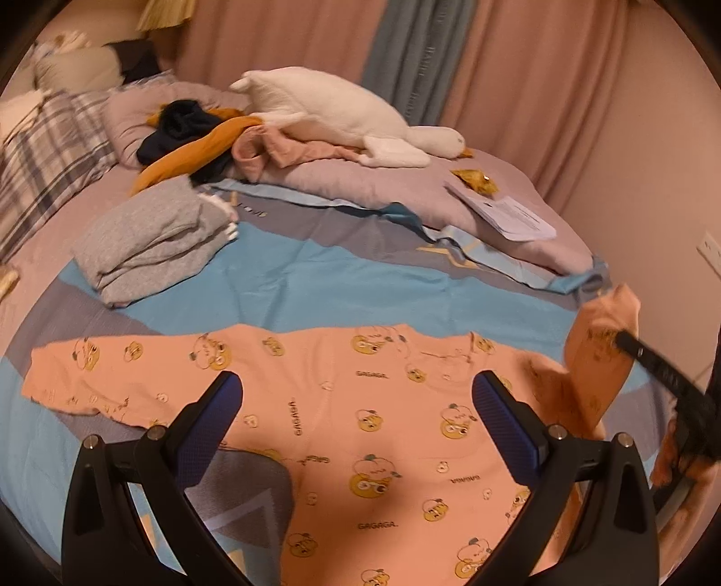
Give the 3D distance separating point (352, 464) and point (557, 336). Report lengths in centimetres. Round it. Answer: ~42 centimetres
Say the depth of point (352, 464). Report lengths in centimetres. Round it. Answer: ~20 centimetres
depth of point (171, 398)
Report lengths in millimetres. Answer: ~201 millimetres
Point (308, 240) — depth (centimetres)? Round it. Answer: ~42 centimetres
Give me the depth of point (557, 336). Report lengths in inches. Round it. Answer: ~16 inches
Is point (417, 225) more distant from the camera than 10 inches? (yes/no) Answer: yes
